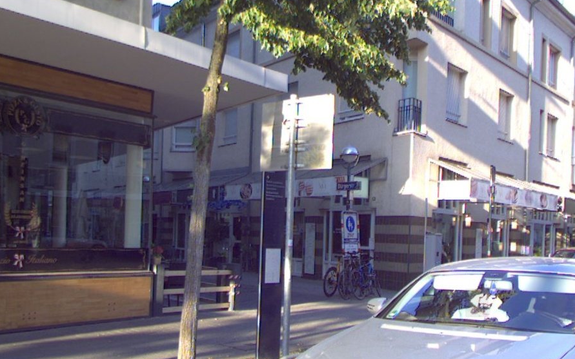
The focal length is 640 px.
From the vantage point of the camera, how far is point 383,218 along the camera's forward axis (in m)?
18.3

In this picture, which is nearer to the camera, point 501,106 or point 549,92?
point 501,106

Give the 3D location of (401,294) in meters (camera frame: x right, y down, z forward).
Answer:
(0.91, 0.88, 5.11)

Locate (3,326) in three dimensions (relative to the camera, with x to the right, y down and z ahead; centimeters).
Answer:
(-384, 191, 835)

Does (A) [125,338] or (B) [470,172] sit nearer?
(A) [125,338]

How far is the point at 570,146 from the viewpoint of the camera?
1115 inches

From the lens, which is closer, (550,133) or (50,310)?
(50,310)

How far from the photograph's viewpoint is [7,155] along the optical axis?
683 inches

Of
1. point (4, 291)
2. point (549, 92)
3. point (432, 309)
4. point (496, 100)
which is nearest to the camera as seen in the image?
point (432, 309)

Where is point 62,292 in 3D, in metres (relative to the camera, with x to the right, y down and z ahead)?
(-3.28, 1.59, 9.08)

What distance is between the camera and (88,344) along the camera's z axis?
25.8ft

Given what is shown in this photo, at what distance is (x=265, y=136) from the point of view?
7299 mm

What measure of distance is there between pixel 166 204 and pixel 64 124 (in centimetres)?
2119

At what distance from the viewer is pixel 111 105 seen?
985 cm

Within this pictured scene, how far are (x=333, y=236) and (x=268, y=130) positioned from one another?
44.2 ft

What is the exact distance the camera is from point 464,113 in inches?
802

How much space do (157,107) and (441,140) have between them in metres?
9.37

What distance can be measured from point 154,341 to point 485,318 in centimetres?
467

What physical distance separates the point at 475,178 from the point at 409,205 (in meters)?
1.84

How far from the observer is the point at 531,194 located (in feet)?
67.9

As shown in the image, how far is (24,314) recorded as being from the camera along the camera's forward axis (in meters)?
8.60

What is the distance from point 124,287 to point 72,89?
9.90 ft

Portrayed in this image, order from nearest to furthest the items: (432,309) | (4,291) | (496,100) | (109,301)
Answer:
(432,309) → (4,291) → (109,301) → (496,100)
